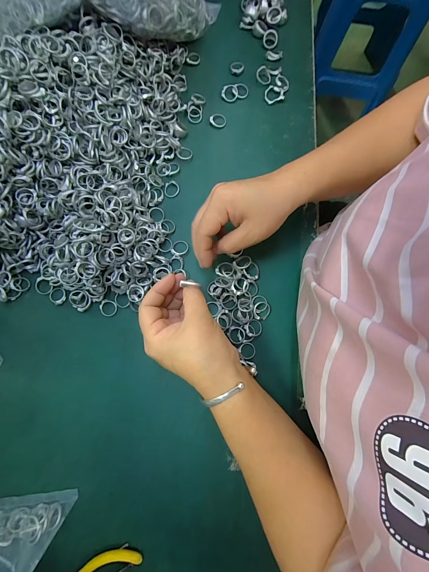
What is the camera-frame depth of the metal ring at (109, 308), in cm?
31.7
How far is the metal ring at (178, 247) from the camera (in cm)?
32.7
